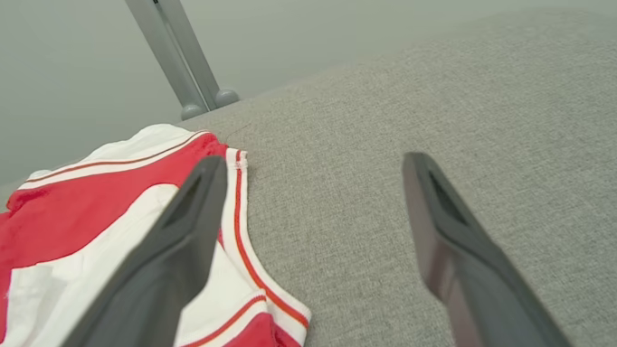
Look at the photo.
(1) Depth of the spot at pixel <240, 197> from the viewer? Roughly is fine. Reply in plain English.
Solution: The range from the camera to the spot at pixel <240, 197> is 0.29 metres.
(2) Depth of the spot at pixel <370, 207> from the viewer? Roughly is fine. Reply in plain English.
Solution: The range from the camera to the spot at pixel <370, 207> is 0.26 metres.
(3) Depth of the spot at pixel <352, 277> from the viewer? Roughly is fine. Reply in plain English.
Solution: The range from the camera to the spot at pixel <352, 277> is 0.23 metres.
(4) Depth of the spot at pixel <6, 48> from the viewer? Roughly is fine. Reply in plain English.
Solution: The range from the camera to the spot at pixel <6, 48> is 0.59 metres.
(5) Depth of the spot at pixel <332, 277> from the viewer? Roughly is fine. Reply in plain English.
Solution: The range from the camera to the spot at pixel <332, 277> is 0.23 metres.
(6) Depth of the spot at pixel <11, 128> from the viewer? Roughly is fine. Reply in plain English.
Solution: The range from the camera to the spot at pixel <11, 128> is 0.65 metres.
